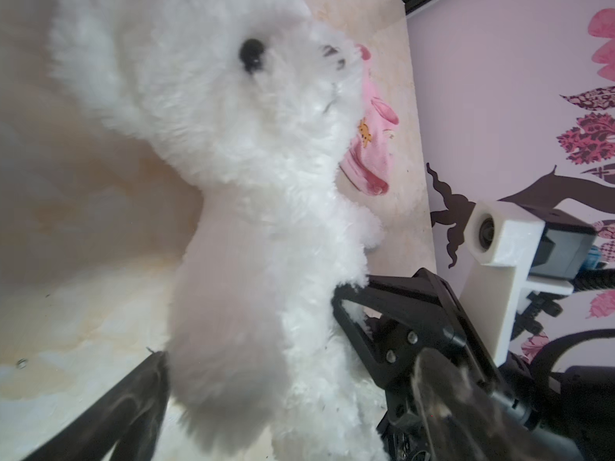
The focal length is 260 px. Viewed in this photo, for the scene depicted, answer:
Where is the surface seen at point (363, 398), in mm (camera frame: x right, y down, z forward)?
(37, 105, 182)

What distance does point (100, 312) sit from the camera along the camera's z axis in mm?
135

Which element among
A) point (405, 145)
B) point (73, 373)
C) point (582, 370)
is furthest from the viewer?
point (405, 145)

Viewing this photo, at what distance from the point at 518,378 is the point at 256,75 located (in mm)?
233

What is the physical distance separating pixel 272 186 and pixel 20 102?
0.124m

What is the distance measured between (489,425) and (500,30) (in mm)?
761

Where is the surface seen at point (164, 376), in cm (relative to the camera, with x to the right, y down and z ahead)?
(-4.7, 4.5, 8.4)

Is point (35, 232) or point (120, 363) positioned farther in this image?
point (120, 363)

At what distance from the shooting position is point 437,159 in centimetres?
67.1

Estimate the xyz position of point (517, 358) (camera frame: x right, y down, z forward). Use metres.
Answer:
(0.147, 0.084, 0.198)

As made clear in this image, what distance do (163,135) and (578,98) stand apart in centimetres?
72.4

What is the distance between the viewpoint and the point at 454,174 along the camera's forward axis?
0.654 metres

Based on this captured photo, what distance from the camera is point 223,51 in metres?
0.106

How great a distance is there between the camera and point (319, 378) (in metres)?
0.154

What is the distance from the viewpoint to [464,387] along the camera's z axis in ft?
0.249

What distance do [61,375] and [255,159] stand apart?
0.445 feet

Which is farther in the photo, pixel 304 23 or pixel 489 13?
pixel 489 13

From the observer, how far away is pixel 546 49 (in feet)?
1.729

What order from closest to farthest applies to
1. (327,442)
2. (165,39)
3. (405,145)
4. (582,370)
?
(165,39) → (327,442) → (582,370) → (405,145)

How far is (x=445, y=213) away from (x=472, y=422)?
0.688 metres

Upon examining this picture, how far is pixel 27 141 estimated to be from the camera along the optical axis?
114mm

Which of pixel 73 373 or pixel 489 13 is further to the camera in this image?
pixel 489 13

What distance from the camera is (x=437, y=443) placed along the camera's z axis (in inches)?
3.26
